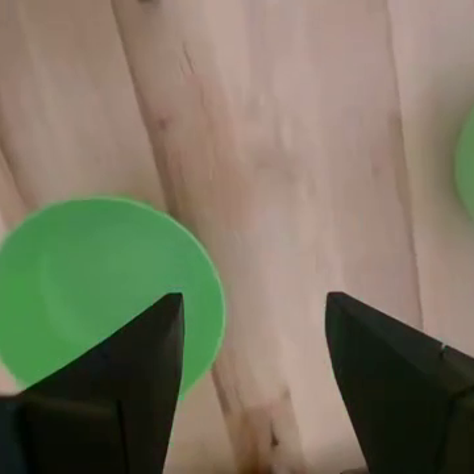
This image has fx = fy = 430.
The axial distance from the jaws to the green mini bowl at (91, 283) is 13.0 cm.
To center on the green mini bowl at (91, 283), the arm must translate left.
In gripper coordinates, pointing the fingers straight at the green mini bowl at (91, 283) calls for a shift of 8.6 cm left and 5.3 cm down.
